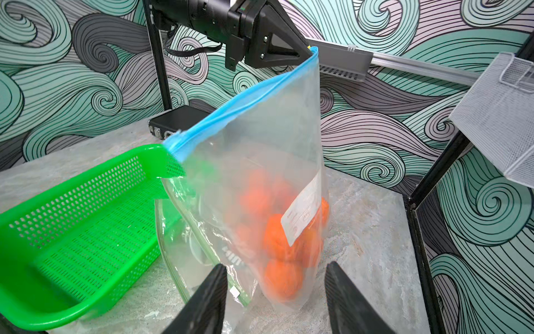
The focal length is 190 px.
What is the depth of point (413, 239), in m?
0.561
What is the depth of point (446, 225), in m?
0.484
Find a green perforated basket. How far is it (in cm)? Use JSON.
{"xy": [86, 202], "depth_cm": 42.7}
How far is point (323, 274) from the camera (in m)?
0.434
